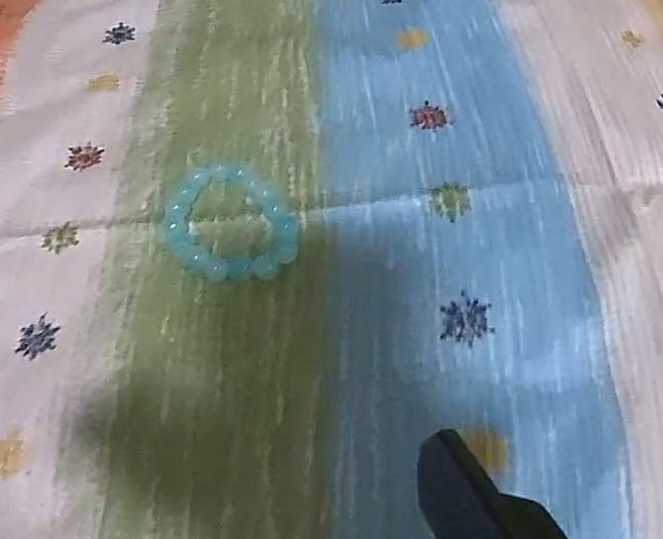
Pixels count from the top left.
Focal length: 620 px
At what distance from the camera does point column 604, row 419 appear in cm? I'd estimate 22.1 cm.
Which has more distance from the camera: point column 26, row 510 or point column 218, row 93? The farther one is point column 218, row 93.
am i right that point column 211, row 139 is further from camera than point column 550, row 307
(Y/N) Y
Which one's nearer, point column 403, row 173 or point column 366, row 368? Point column 366, row 368 is in front.
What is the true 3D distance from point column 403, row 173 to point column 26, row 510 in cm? It's about 22.8 cm.
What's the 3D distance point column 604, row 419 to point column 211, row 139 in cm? That's roughly 23.6 cm.
